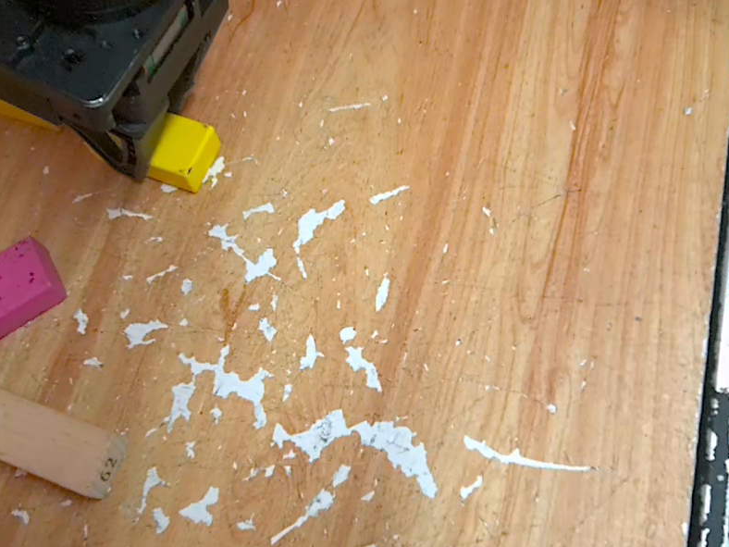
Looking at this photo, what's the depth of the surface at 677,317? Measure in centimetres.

26.1 centimetres.

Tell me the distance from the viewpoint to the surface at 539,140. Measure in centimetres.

30.2 centimetres.

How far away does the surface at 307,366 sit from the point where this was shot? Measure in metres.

0.268 metres.

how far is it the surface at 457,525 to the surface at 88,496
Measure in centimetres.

14.6 centimetres.

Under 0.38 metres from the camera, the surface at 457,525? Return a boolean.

True

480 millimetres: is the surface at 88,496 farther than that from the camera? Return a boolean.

False

